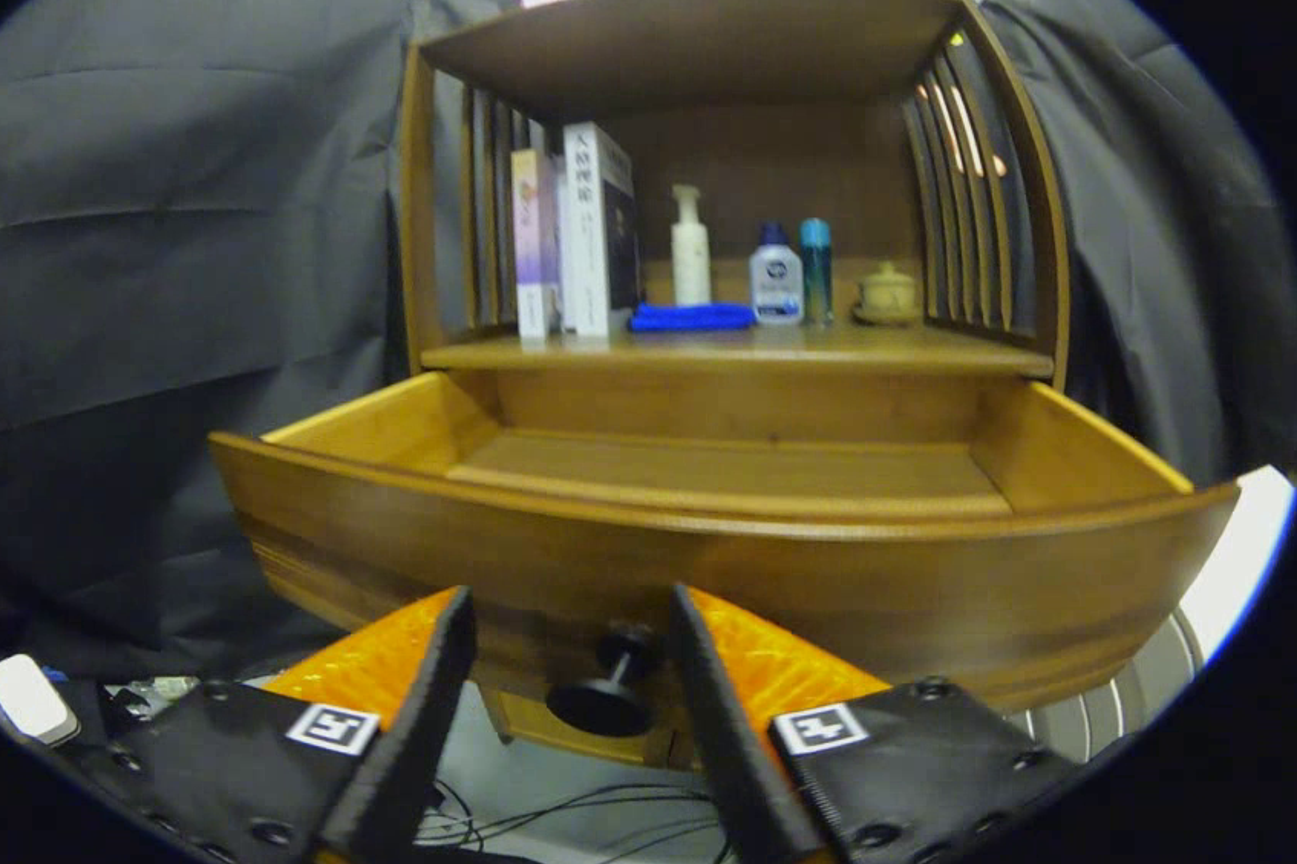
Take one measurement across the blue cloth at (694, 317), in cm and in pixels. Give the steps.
Physical span ≈ 13.9 cm
Opposite edges: (628, 319), (753, 316)
Span in the image = √((753 − 628)² + (319 − 316)²) = 125 px
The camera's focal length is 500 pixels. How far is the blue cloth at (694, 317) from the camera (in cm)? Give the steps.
Distance from the camera = focal length × physical span / span in the image = 500 × 13.9 / 125 = 55.6 cm
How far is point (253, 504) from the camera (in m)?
0.235
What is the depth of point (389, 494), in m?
0.179
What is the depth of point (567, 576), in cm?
15.9
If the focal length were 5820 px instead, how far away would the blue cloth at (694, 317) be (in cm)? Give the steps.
Distance from the camera = focal length × physical span / span in the image = 5820 × 13.9 / 125 = 647.2 cm
